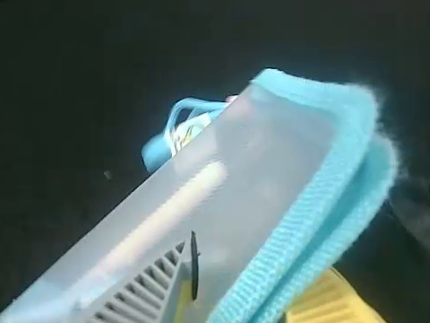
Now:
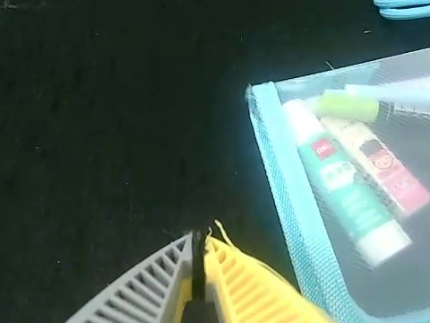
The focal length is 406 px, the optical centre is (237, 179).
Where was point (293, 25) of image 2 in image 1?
[56, 186]
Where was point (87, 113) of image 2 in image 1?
out of view
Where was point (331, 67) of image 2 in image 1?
[97, 217]
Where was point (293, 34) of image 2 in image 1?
[58, 195]
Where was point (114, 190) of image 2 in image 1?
out of view
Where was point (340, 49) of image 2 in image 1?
[102, 197]
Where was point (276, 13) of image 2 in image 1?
[38, 178]
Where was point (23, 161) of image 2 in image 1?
out of view
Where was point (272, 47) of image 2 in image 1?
[42, 214]
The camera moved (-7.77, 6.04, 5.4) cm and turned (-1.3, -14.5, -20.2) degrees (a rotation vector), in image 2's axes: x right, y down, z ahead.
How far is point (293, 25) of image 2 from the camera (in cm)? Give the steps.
Same point in image 1: (56, 186)
Lens distortion: small
With the camera's turn undone = (56, 186) rotated by (1.3, 14.5, 20.2) degrees = (176, 135)
Parallax in x = 176 - 293 = -117 px
Pixels from centre = 176 - 237 = -61 px
Depth = (focal length * move right - pixels from centre * move ahead) / parallax = (406 * (-7.77) - (-61) * 5.4) / (-117) = (-3154.62 - (-329.4)) / (-117) = -2825.22 / (-117) = 24.1 cm
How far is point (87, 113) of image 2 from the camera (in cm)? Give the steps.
Same point in image 1: out of view, so can't triangulate
Depth ~ 21.9 cm
